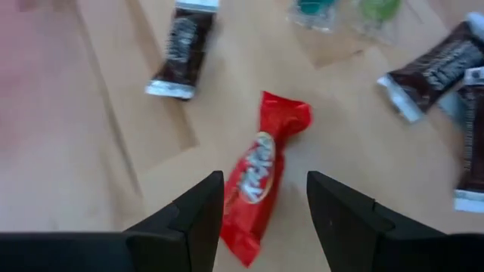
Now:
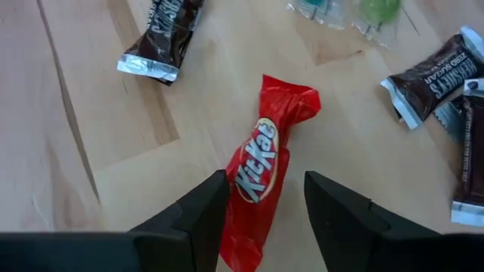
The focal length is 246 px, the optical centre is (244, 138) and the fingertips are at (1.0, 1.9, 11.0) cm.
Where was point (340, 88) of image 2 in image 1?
[340, 89]
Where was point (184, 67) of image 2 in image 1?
[200, 84]
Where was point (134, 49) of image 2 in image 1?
[159, 76]
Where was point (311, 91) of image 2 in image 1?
[303, 105]
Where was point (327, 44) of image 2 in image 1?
[327, 48]
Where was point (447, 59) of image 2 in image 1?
[449, 49]
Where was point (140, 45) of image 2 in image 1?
[162, 72]
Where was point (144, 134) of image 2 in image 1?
[171, 142]
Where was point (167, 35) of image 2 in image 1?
[183, 61]
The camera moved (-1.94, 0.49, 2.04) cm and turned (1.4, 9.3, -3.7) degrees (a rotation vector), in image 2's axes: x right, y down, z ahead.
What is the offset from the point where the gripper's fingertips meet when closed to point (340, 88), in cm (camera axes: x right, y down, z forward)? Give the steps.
Same point in image 1: (340, 89)
Lens distortion: small
Corrected for the turn = (340, 89) rotated by (-1.4, -9.3, 3.7) degrees = (299, 102)
Shift in x = 299 - 340 = -41 px
Pixels from centre = 299 - 244 = 55 px
Depth = (focal length · move right - pixels from centre · move ahead) / shift = (246 · (-1.94) - 55 · 2.04) / (-41) = (-477.24 - 112.2) / (-41) = -589.44 / (-41) = 14.4 cm
Right of the camera = (x - centre x) · depth / focal length = (340 - 244) · 14.4 / 246 = 5.6 cm
Down from the camera = (y - centre y) · depth / focal length = (88 - 138) · 14.4 / 246 = -2.9 cm
From the fingertips = (right, down, depth) - fingertips = (5.6, -2.9, 14.4) - (1.0, 1.9, 11.0) = (4.6, -4.8, 3.4) cm
Between the fingers? no
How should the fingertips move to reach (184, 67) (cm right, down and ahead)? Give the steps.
Same point in image 1: (200, 84)
Lens distortion: small
Corrected for the turn = (200, 84) rotated by (-1.4, -9.3, 3.7) degrees = (161, 84)
Shift in x = 161 - 184 = -23 px
Pixels from centre = 161 - 244 = -83 px
Depth = (focal length · move right - pixels from centre · move ahead) / shift = (246 · (-1.94) - (-83) · 2.04) / (-23) = (-477.24 - (-169.32)) / (-23) = -307.92 / (-23) = 13.4 cm
Right of the camera = (x - centre x) · depth / focal length = (184 - 244) · 13.4 / 246 = -3.3 cm
Down from the camera = (y - centre y) · depth / focal length = (67 - 138) · 13.4 / 246 = -3.9 cm
From the fingertips = (right, down, depth) - fingertips = (-3.3, -3.9, 13.4) - (1.0, 1.9, 11.0) = (-4.3, -5.8, 2.4) cm
Between the fingers? no
